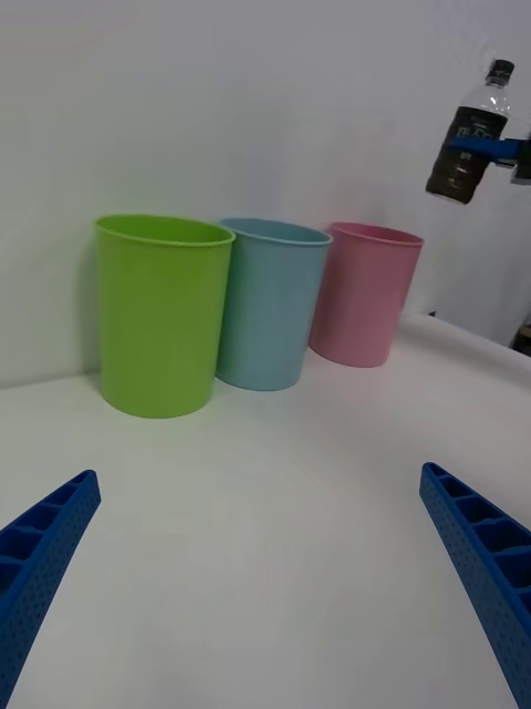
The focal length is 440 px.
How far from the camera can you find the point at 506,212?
3.490 ft

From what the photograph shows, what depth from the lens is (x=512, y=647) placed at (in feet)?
0.294

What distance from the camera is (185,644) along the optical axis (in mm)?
296

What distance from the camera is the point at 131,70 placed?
465mm

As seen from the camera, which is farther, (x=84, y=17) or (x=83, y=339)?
(x=83, y=339)

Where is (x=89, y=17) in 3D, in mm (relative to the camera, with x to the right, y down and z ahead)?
(-173, -336, 427)

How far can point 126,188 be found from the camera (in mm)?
518

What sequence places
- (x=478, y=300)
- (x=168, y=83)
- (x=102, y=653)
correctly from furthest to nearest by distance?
(x=478, y=300), (x=168, y=83), (x=102, y=653)

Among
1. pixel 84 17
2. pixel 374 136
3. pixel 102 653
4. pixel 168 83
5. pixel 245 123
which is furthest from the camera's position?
pixel 374 136

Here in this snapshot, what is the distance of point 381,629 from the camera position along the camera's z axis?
32.3cm

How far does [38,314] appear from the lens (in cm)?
52.2

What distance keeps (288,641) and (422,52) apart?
82.9 centimetres

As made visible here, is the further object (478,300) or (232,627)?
(478,300)

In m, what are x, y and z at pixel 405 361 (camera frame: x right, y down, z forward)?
(0.251, 0.009, 0.770)

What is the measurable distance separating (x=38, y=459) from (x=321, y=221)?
0.543 m

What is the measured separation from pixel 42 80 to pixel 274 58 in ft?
0.944

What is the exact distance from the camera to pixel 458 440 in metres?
0.557

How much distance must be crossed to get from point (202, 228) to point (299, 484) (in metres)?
0.334

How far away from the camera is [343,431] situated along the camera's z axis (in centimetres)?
54.6

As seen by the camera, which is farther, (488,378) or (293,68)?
(488,378)

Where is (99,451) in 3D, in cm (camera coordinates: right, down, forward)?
(-17.3, 9.9, 45.6)

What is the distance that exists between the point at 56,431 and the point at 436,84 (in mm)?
806

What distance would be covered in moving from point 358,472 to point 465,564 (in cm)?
37.6
